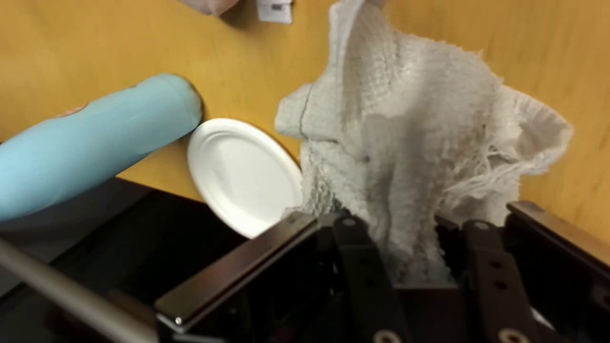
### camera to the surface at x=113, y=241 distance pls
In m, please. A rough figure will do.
0.81 m

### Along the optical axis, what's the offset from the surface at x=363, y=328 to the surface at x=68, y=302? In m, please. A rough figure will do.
0.41 m

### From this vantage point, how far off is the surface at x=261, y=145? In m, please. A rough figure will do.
0.36 m

